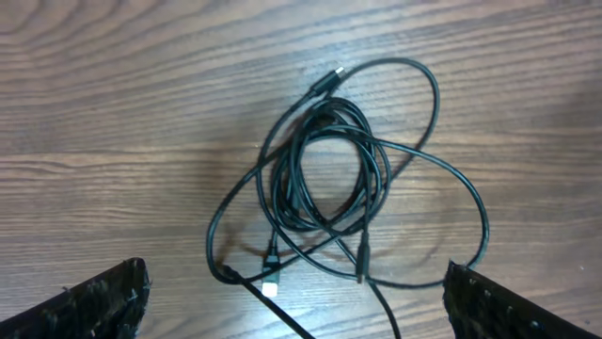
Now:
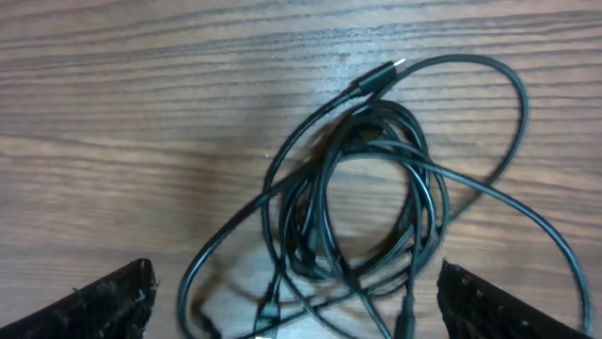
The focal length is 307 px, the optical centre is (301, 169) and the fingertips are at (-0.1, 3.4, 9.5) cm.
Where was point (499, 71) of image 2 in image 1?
[414, 67]
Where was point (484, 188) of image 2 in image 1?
[415, 152]
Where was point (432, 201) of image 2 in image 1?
[377, 166]
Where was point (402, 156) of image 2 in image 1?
[352, 136]
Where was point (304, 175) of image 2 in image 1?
[283, 157]
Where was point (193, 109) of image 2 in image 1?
[201, 119]
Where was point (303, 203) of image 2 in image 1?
[286, 178]
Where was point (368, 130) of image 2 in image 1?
[324, 119]
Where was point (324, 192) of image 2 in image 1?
[298, 168]
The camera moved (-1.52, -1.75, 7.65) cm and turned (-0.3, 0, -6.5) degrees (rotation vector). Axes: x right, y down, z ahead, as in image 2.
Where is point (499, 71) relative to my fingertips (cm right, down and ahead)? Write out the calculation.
In image 1: (414, 67)
Lens distortion: small
Corrected for the turn = (414, 67) rotated by (0.3, 0, 6.5) degrees = (425, 79)
Disparity in x = 425 - 499 = -74 px
Pixels from centre = 425 - 301 = 124 px
Depth = (focal length * move right - pixels from centre * move ahead) / disparity = (307 * (-1.52) - 124 * 7.65) / (-74) = (-466.64 - 948.6) / (-74) = -1415.24 / (-74) = 19.1 cm
Right of the camera ≈ 12.4 cm
Down from the camera ≈ -6.3 cm
Offset = (right, down, depth) - fingertips = (12.4, -6.3, 19.1) - (-0.1, 3.4, 9.5) = (12.5, -9.7, 9.6) cm
Between the fingers? no
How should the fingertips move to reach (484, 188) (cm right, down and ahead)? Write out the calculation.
In image 1: (415, 152)
Lens distortion: small
Corrected for the turn = (415, 152) rotated by (0.3, 0, 6.5) degrees = (416, 163)
Disparity in x = 416 - 484 = -68 px
Pixels from centre = 416 - 301 = 115 px
Depth = (focal length * move right - pixels from centre * move ahead) / disparity = (307 * (-1.52) - 115 * 7.65) / (-68) = (-466.64 - 879.75) / (-68) = -1346.39 / (-68) = 19.8 cm
Right of the camera = (x - centre x) * depth / focal length = (484 - 301) * 19.8 / 307 = 11.8 cm
Down from the camera = (y - centre y) * depth / focal length = (188 - 169) * 19.8 / 307 = 1.2 cm
Offset = (right, down, depth) - fingertips = (11.8, 1.2, 19.8) - (-0.1, 3.4, 9.5) = (11.9, -2.2, 10.3) cm
Between the fingers? no
